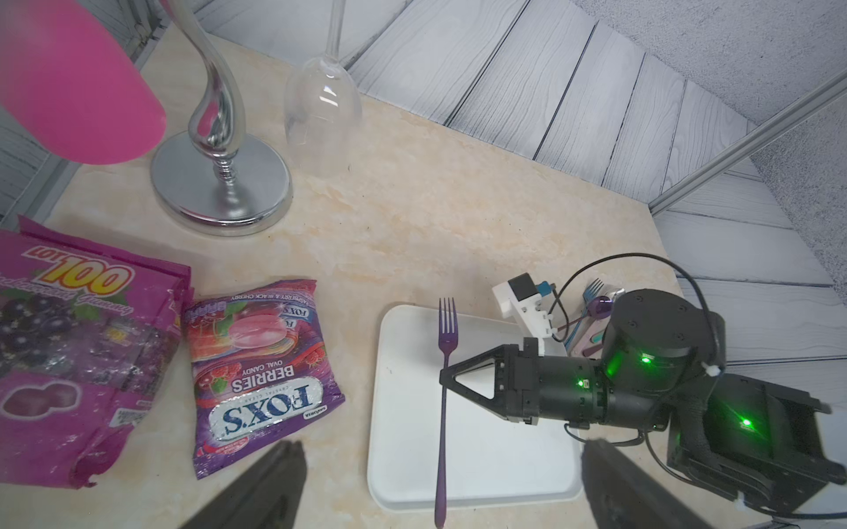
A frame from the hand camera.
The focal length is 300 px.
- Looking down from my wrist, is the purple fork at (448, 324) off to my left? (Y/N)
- N
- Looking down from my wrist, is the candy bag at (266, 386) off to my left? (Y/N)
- Y
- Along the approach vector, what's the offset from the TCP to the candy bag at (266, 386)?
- 15.0cm
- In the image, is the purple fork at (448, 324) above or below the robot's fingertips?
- above
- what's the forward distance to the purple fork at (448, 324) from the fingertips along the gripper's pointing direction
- 25.6cm
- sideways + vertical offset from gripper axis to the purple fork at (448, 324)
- right 2.2cm and down 13.6cm
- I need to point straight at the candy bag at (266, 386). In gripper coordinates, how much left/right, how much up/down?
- left 16.1cm and down 13.0cm
